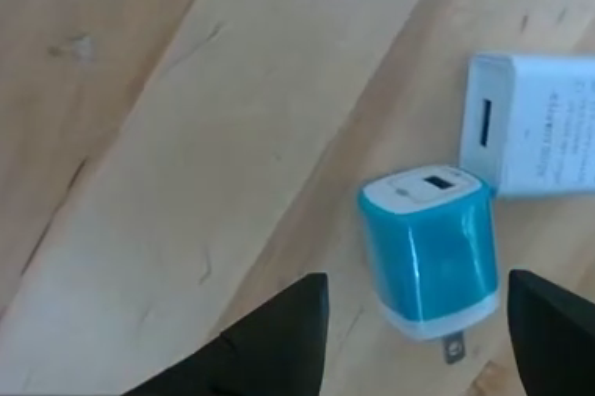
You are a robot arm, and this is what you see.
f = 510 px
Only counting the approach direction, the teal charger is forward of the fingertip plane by 0.8 centimeters.
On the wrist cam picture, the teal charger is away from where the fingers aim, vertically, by 0.6 centimeters up.
